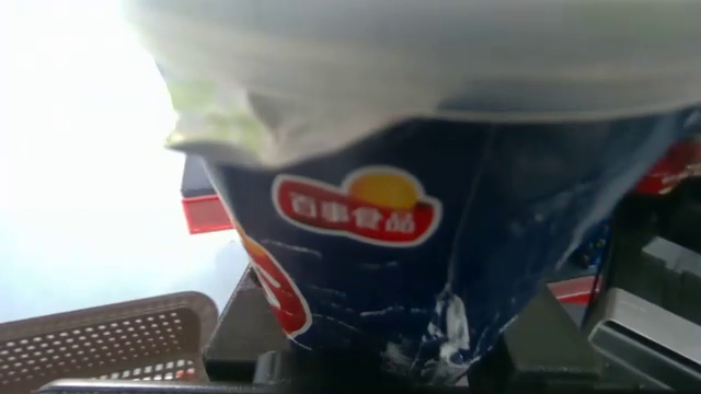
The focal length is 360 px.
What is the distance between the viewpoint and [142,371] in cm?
37.9

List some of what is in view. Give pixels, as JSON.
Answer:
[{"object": "chip can", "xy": [439, 219]}]
